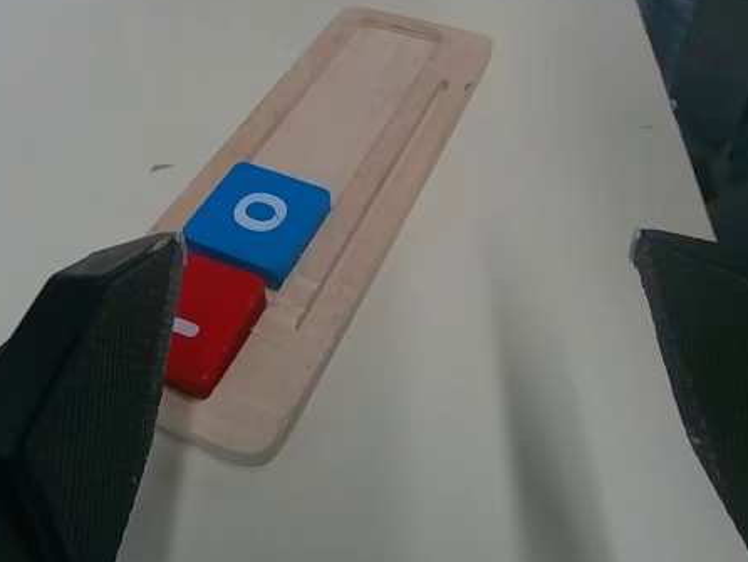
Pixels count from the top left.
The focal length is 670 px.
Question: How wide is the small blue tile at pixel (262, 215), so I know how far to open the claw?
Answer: Around 0.028 meters across.

